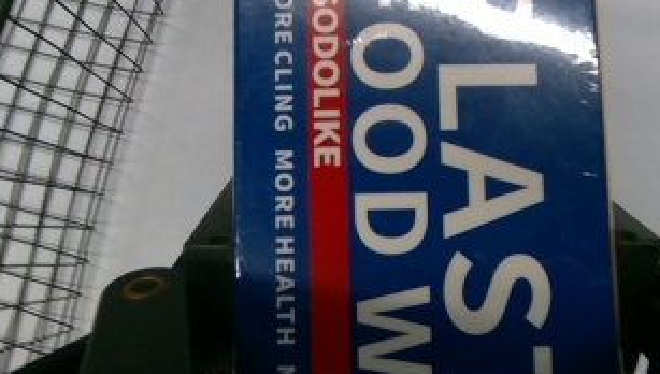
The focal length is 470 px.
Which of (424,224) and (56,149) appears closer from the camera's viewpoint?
(424,224)

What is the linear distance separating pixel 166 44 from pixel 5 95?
2.92 inches

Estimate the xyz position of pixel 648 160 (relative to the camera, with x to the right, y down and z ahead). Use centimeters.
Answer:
(12.8, -1.1, 17.8)

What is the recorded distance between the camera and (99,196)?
202 mm

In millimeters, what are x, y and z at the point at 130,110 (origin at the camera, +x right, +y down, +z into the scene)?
(-85, -33, 204)

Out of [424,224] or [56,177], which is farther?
[56,177]

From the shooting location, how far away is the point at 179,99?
0.665ft

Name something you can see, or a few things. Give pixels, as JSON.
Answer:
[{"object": "box", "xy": [422, 164]}]

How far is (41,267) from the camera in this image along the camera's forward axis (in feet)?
0.661

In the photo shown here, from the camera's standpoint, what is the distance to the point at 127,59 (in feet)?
0.679

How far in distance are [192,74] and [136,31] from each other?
33mm

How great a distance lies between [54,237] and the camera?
202 mm

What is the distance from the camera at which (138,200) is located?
200mm

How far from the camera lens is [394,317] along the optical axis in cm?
5.9

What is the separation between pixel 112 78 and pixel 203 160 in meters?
0.054

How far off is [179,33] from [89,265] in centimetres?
10.5

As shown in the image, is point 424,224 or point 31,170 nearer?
point 424,224

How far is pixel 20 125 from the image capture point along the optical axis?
0.686 ft
